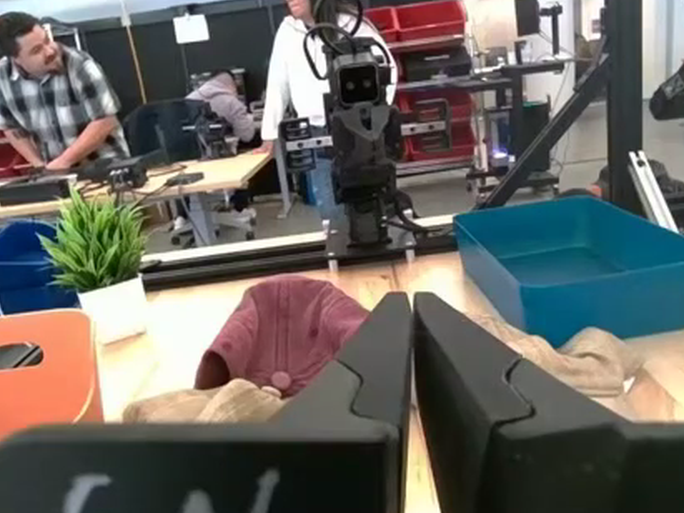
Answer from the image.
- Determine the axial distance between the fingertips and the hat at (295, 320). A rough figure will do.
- 35 centimetres
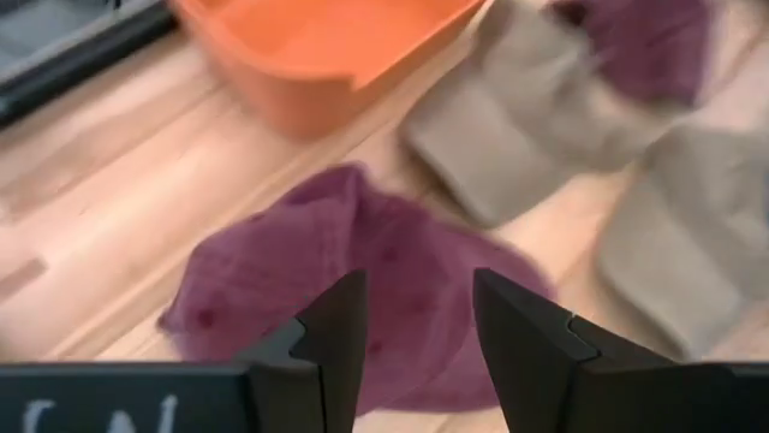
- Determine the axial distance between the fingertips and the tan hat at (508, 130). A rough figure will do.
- 21 centimetres
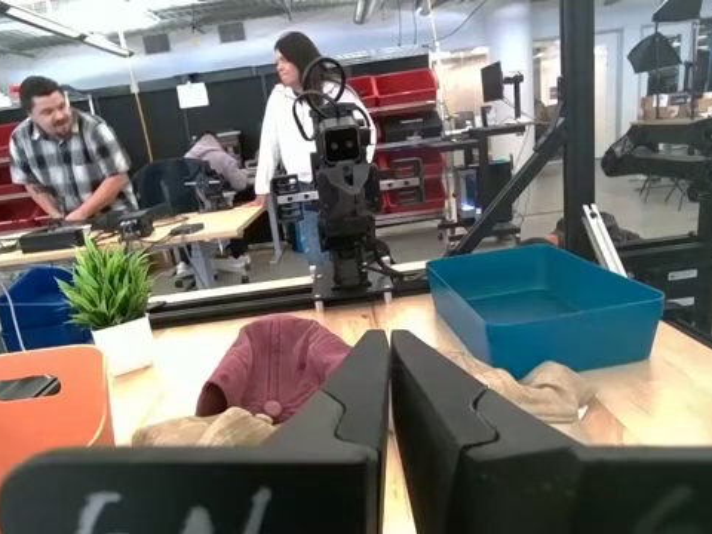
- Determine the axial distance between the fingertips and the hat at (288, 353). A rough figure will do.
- 35 centimetres
